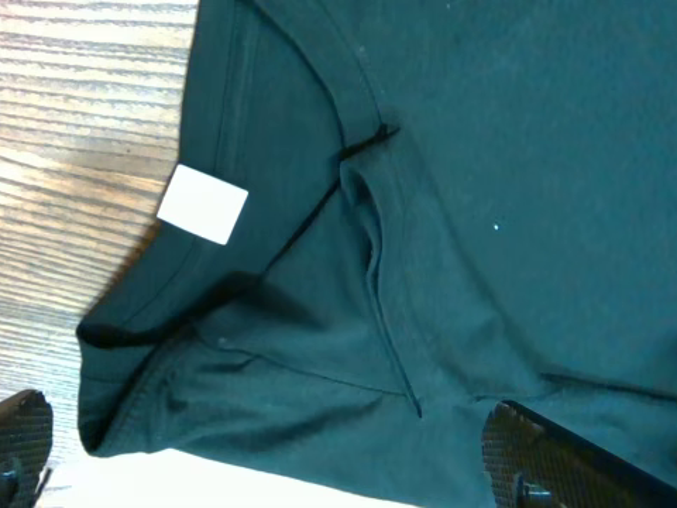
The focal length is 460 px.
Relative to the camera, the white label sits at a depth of 0.217 m.
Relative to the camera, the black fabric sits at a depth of 0.239 m.
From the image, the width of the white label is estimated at 0.035 m.
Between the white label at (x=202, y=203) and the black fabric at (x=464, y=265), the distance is 0.139 m.
